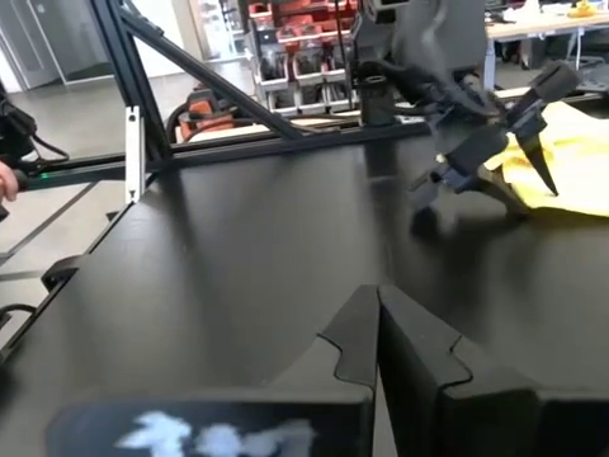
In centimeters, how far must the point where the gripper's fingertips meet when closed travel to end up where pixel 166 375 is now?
24.2

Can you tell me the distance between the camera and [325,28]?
2162mm

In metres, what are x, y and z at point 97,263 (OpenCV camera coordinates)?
(-0.220, 0.037, 0.456)

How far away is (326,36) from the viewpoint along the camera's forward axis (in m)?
2.129

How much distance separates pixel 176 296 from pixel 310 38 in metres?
2.053

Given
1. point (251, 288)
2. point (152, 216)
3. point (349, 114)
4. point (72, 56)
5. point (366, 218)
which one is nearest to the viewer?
point (251, 288)

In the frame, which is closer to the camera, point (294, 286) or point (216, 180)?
point (294, 286)

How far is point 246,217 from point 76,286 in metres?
0.185

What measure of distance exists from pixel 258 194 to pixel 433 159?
0.238 metres

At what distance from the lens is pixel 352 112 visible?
0.719m

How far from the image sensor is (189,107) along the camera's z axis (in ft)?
8.312

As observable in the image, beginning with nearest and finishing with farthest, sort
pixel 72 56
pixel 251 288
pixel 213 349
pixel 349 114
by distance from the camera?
pixel 213 349 < pixel 251 288 < pixel 349 114 < pixel 72 56

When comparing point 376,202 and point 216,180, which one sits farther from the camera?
point 216,180

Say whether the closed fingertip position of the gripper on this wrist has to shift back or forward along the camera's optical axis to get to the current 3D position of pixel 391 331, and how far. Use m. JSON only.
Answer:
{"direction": "back", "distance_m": 0.026}

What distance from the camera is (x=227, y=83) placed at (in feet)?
2.038

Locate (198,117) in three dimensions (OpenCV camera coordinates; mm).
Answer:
(-623, -659, 2501)

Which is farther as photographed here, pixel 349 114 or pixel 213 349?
pixel 349 114

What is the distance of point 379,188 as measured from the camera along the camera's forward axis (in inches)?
19.63

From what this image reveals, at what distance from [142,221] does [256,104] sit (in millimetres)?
245

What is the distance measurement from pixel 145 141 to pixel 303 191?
0.292 metres

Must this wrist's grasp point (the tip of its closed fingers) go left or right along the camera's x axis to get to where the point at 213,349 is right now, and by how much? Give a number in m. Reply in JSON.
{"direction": "left", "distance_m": 0.086}

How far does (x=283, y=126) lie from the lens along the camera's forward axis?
2.128 feet

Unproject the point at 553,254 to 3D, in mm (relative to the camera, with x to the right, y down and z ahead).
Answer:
(213, 22, 337)

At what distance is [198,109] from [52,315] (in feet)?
7.687

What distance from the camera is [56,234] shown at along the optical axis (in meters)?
2.430

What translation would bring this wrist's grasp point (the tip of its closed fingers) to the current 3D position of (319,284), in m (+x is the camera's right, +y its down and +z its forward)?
(-0.005, 0.030, 0.250)

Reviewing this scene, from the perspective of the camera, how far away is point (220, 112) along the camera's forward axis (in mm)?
2582
